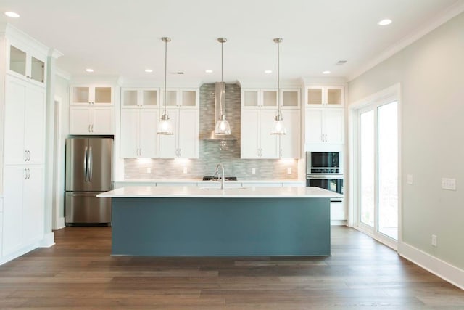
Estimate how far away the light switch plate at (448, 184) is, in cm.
317.4
